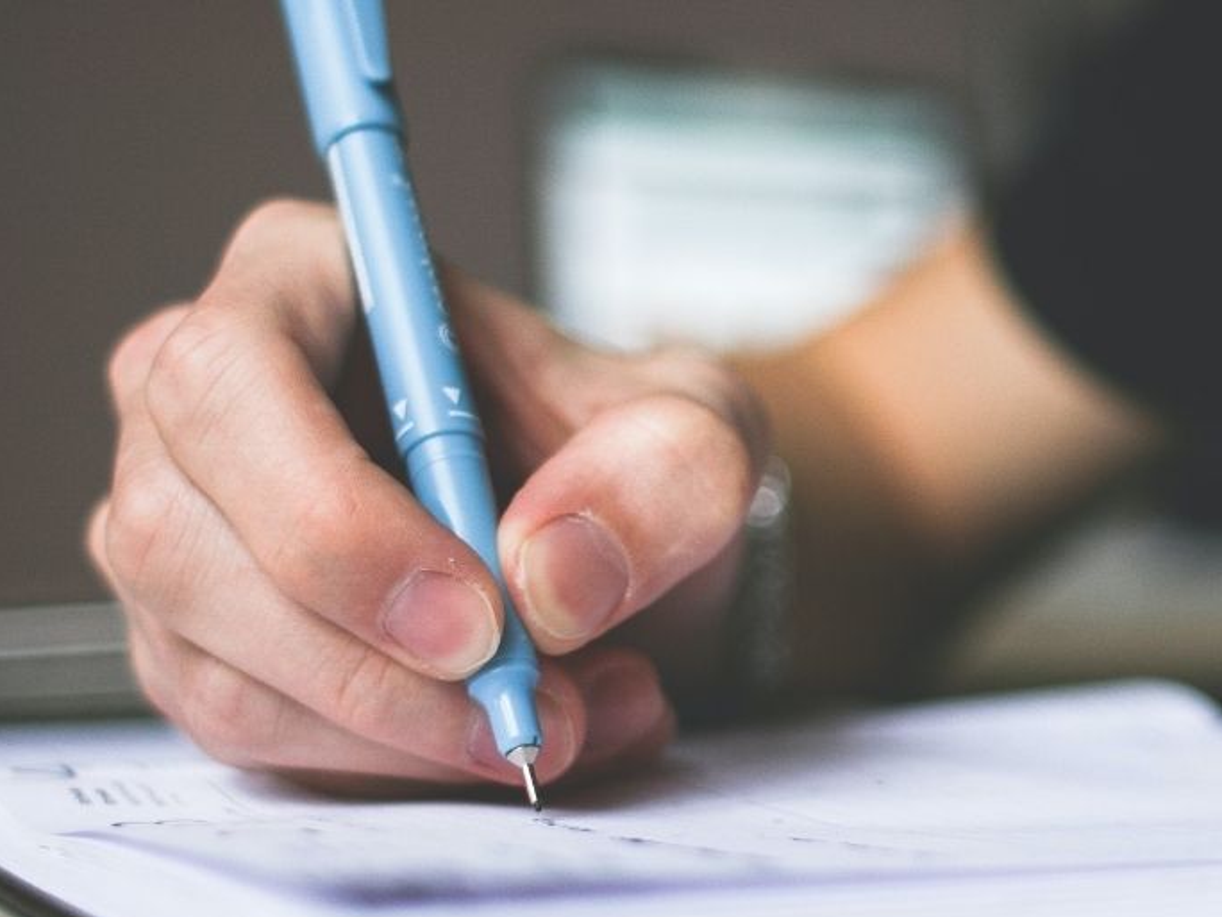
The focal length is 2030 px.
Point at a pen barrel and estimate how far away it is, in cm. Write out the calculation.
Pixel: (427, 386)
Endpoints: (354, 129), (526, 742)
Apparent span = sqrt((526 - 354)^2 + (742 - 129)^2) = 637 px
Real span ≈ 8.2 cm
Depth = focal length * real span / apparent span = 2030 * 8.2 / 637 = 26.1 cm
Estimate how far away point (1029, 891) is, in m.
0.196
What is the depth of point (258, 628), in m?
0.259
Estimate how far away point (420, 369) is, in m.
0.261
